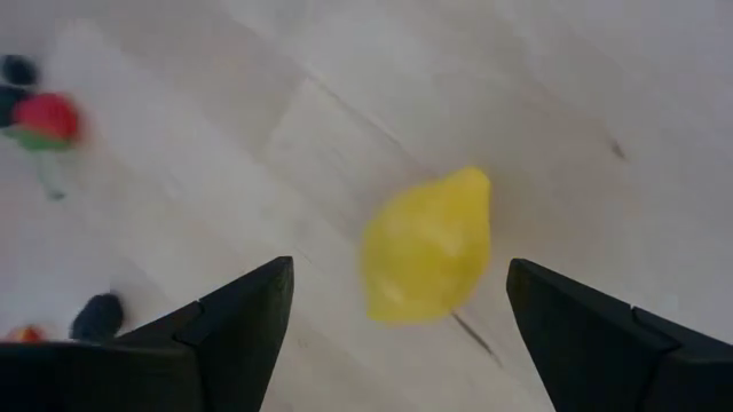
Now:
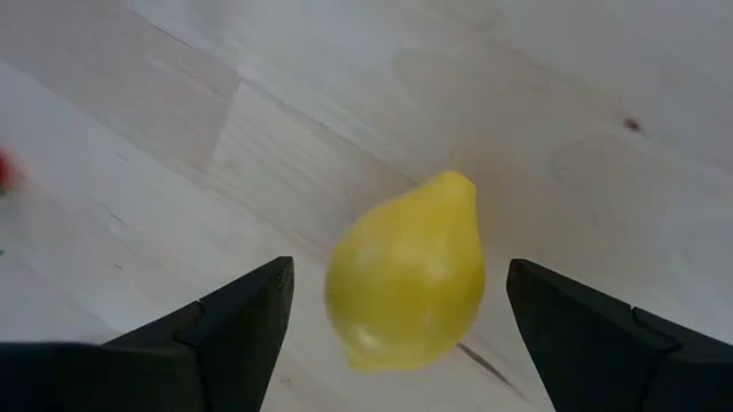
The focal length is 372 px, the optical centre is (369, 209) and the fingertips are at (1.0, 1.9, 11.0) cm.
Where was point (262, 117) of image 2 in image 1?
[320, 109]
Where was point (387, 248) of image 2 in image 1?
[411, 226]
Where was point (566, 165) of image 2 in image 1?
[562, 177]
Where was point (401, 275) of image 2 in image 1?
[421, 247]
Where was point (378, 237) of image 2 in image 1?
[405, 216]
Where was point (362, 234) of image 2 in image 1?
[391, 212]
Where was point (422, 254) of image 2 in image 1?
[441, 233]
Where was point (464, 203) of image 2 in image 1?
[480, 194]
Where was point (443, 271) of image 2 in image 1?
[456, 244]
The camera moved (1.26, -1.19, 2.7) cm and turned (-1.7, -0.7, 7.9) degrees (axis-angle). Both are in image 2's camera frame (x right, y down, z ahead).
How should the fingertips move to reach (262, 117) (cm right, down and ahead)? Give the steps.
In image 1: (320, 109)
Lens distortion: small
Without the rotation = (320, 109) rotated by (1.7, 0.7, -7.9) degrees = (310, 105)
Parallax in x = 310 - 262 = 48 px
Pixels from centre = 310 - 369 = -59 px
Depth = (focal length * move right - pixels from centre * move ahead) / parallax = (372 * 1.26 - (-59) * 2.7) / 48 = (468.72 - (-159.3)) / 48 = 628.02 / 48 = 13.1 cm
Right of the camera = (x - centre x) * depth / focal length = (262 - 369) * 13.1 / 372 = -3.8 cm
Down from the camera = (y - centre y) * depth / focal length = (117 - 209) * 13.1 / 372 = -3.2 cm
Offset = (right, down, depth) - fingertips = (-3.8, -3.2, 13.1) - (1.0, 1.9, 11.0) = (-4.8, -5.1, 2.1) cm
If I closed now, would that point be between the fingertips? no
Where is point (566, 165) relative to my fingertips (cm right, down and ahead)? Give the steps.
In image 1: (562, 177)
Lens distortion: small
Without the rotation = (562, 177) rotated by (1.7, 0.7, -7.9) degrees = (562, 139)
Parallax in y = 139 - 165 = -26 px
Pixels from centre = 139 - 209 = -70 px
Depth = (focal length * move down - pixels from centre * move ahead) / parallax = (372 * (-1.19) - (-70) * 2.7) / (-26) = (-442.68 - (-189)) / (-26) = -253.68 / (-26) = 9.8 cm
Right of the camera = (x - centre x) * depth / focal length = (566 - 369) * 9.8 / 372 = 5.2 cm
Down from the camera = (y - centre y) * depth / focal length = (165 - 209) * 9.8 / 372 = -1.2 cm
Offset = (right, down, depth) - fingertips = (5.2, -1.2, 9.8) - (1.0, 1.9, 11.0) = (4.2, -3.1, -1.2) cm
If I closed now, would that point be between the fingertips? no
